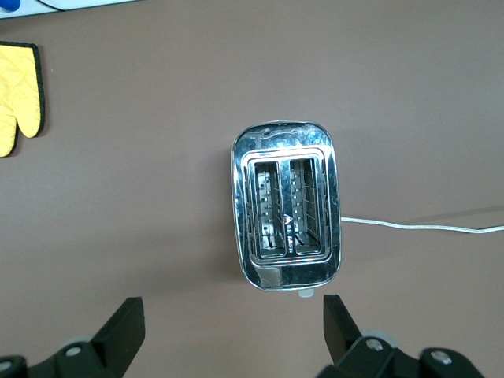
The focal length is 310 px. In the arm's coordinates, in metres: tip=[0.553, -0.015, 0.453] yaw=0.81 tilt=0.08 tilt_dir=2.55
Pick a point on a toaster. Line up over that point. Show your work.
Toaster: pixel (287, 205)
Where the gripper would land: (247, 226)
Gap right in the picture ≈ 0.059 m
Gap up in the picture ≈ 0.030 m
Picture right, in the arm's axes = (cos(yaw), sin(yaw)) = (cos(0.81), sin(0.81)) = (0.689, 0.724)
Picture up, in the arm's axes = (-sin(yaw), cos(yaw)) = (-0.724, 0.689)
Move = gap right × picture right + gap up × picture up = 0.059 × (0.689, 0.724) + 0.030 × (-0.724, 0.689) = (0.019, 0.063) m
Goal = tip + move = (0.553, -0.015) + (0.019, 0.063) = (0.572, 0.048) m
Distance to move = √(0.019² + 0.063²) = 0.066 m
Lined up to begin with (within 0.02 m)? 0.066 ≥ 0.02, so no
